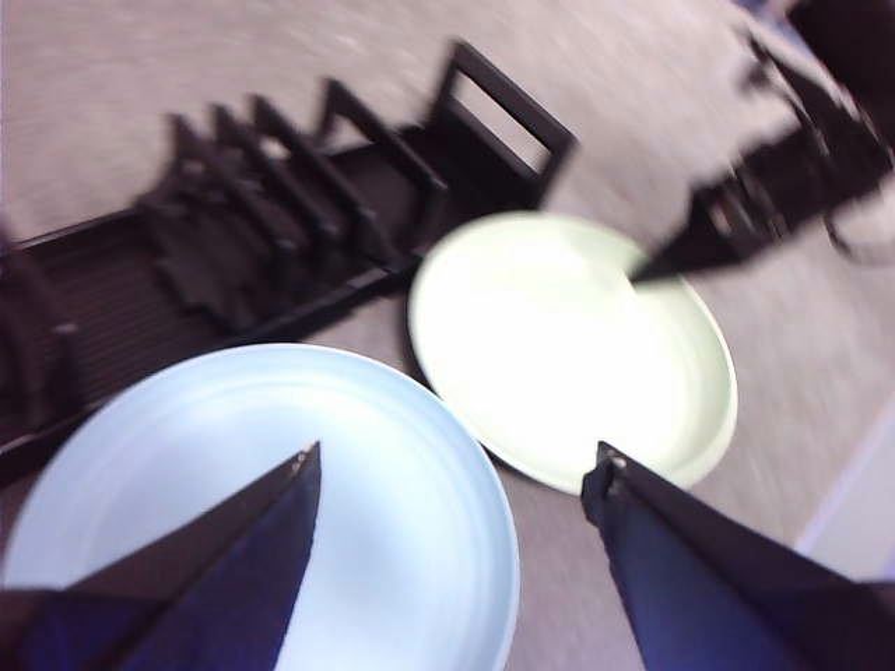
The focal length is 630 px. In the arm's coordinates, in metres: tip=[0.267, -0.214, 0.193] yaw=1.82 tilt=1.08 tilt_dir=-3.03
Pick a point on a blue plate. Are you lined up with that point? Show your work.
Blue plate: pixel (211, 448)
Where the gripper would land if lowered straight down: below the image
Offset right in the image ≈ -0.078 m
Offset up in the image ≈ 0.092 m
Image right, in the arm's axes = (cos(yaw), sin(yaw)) = (cos(1.82), sin(1.82)) = (-0.247, 0.969)
Image up, in the arm's axes = (-sin(yaw), cos(yaw)) = (-0.969, -0.247)
Move = offset right · image right + offset up · image up = -0.078 · (-0.247, 0.969) + 0.092 · (-0.969, -0.247) = (-0.070, -0.098) m
Target = tip + move = (0.267, -0.214) + (-0.070, -0.098) = (0.197, -0.312) m
Length of the move = √((-0.070)² + (-0.098)²) = 0.120 m
Lined up (within 0.02 m)? 0.120 ≥ 0.02, so no
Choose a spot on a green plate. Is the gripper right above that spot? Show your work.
Green plate: pixel (560, 351)
Where the gripper would land if lowered straight down: below the image
Offset right in the image ≈ 0.109 m
Offset up in the image ≈ 0.183 m
Image right, in the arm's axes = (cos(yaw), sin(yaw)) = (cos(1.82), sin(1.82)) = (-0.247, 0.969)
Image up, in the arm's axes = (-sin(yaw), cos(yaw)) = (-0.969, -0.247)
Move = offset right · image right + offset up · image up = 0.109 · (-0.247, 0.969) + 0.183 · (-0.969, -0.247) = (-0.204, 0.060) m
Target = tip + move = (0.267, -0.214) + (-0.204, 0.060) = (0.063, -0.154) m
Length of the move = √((-0.204)² + 0.060²) = 0.213 m
Lined up (within 0.02 m)? 0.213 ≥ 0.02, so no
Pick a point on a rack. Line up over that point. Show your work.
Rack: pixel (281, 210)
Where the gripper would land if lowered straight down: below the image
Offset right in the image ≈ -0.064 m
Offset up in the image ≈ 0.187 m
Image right, in the arm's axes = (cos(yaw), sin(yaw)) = (cos(1.82), sin(1.82)) = (-0.247, 0.969)
Image up, in the arm's axes = (-sin(yaw), cos(yaw)) = (-0.969, -0.247)
Move = offset right · image right + offset up · image up = -0.064 · (-0.247, 0.969) + 0.187 · (-0.969, -0.247) = (-0.165, -0.108) m
Target = tip + move = (0.267, -0.214) + (-0.165, -0.108) = (0.102, -0.322) m
Length of the move = √((-0.165)² + (-0.108)²) = 0.197 m
Lined up before moving (within 0.02 m)? 0.197 ≥ 0.02, so no
